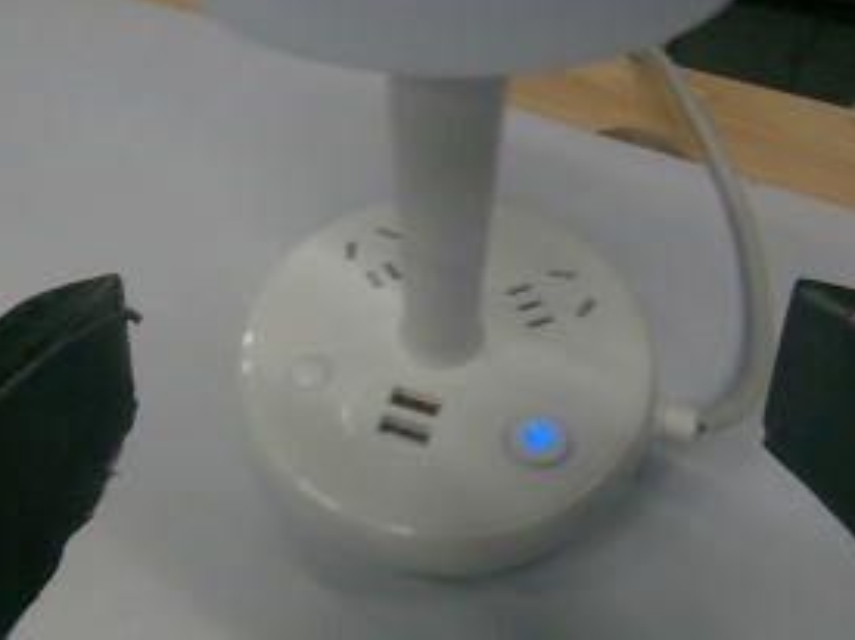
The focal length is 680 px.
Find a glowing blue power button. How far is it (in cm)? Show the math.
Position in the image: (536, 433)
Edges: (508, 439), (567, 439)
Size in the image = 567 - 508 = 59 px
Actual size ~ 1.5 cm
Distance = focal length * actual size / size in the image = 680 * 1.5 / 59 = 17.3 cm
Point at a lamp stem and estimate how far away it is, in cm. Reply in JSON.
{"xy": [446, 110], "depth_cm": 12.5}
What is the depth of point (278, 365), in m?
0.19
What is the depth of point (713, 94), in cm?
33.7
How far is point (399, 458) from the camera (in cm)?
16.9
